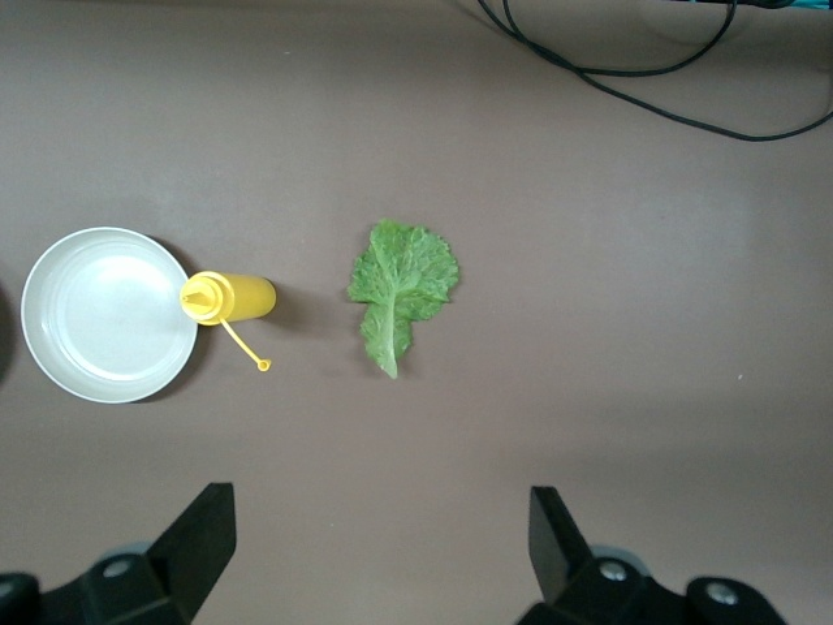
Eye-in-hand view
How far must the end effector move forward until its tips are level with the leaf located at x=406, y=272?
~16.2 inches.

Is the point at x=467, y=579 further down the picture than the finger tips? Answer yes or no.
Yes.

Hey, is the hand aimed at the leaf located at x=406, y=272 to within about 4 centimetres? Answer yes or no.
No.

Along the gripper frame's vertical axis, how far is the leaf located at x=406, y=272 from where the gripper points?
Up 2.3 inches.

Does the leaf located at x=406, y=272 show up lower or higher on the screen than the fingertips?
Higher.

